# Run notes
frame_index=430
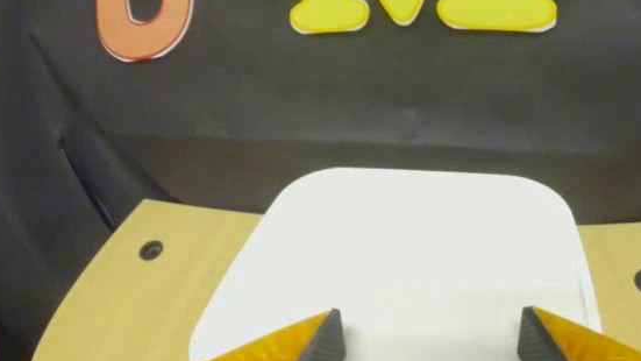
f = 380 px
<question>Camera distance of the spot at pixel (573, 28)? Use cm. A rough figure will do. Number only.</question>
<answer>32</answer>
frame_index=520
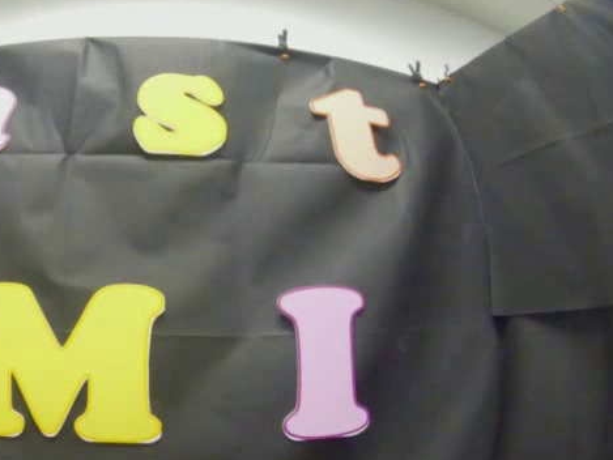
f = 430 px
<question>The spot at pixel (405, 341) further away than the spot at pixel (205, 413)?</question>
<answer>Yes</answer>
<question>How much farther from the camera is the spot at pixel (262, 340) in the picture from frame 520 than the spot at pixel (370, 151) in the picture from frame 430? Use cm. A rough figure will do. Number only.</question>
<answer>16</answer>
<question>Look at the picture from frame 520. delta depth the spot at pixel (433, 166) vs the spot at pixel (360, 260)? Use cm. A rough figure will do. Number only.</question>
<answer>16</answer>
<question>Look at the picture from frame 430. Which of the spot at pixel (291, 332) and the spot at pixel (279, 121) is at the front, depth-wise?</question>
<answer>spot at pixel (291, 332)</answer>
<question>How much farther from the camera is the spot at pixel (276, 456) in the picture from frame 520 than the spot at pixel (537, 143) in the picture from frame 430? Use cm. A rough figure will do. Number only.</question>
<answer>19</answer>
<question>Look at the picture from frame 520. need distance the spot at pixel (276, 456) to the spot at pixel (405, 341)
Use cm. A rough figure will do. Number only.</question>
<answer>34</answer>
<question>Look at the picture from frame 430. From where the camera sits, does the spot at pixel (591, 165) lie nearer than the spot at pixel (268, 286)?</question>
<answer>No</answer>
